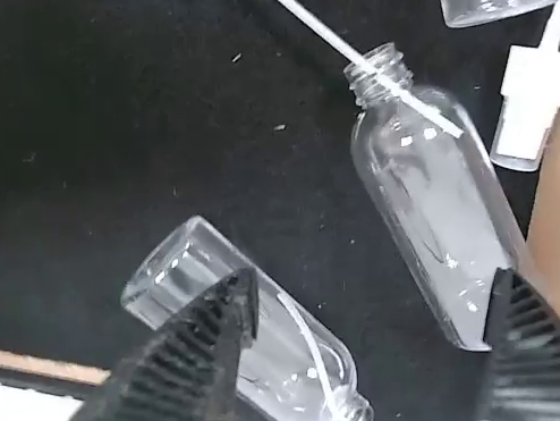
[request] If I'm looking through this camera, how far away is the surface at (460, 342)?
A. 18 cm
B. 12 cm
C. 28 cm
D. 43 cm
[reply] A.
[request] For this image, determine the depth of the surface at (134, 59).
A. 10 cm
B. 18 cm
C. 56 cm
D. 32 cm
[reply] B.
[request] Work out how far the surface at (456, 107) is from the camera's viewpoint.
A. 16 cm
B. 10 cm
[reply] A.
